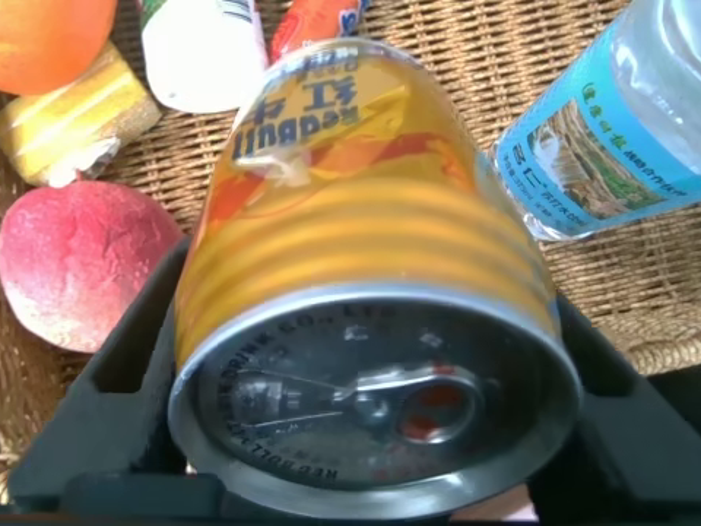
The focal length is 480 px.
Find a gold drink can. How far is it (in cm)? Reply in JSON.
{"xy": [374, 402], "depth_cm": 7.9}
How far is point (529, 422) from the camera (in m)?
0.081
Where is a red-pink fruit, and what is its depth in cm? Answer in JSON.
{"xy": [88, 234], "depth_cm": 17.0}
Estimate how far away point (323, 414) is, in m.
0.081
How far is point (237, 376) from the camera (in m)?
0.076
